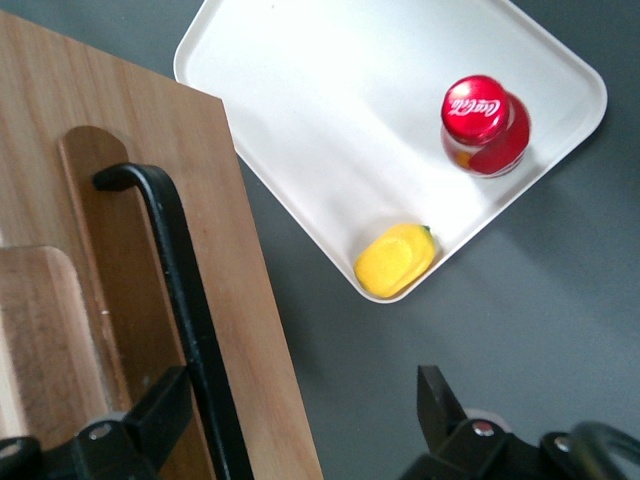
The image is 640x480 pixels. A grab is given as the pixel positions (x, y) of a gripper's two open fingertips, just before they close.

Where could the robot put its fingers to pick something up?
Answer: [[374, 228], [423, 285]]

